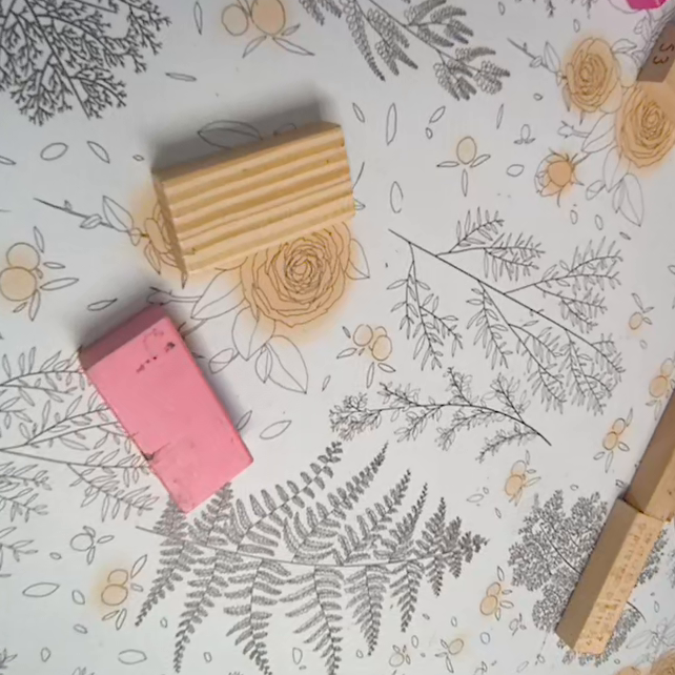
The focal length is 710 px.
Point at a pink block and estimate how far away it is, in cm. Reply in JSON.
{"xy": [141, 369], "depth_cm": 21.5}
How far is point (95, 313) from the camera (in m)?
0.219
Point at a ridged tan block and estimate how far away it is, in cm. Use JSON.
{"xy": [246, 198], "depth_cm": 21.6}
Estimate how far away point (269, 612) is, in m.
0.281
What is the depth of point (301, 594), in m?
0.285
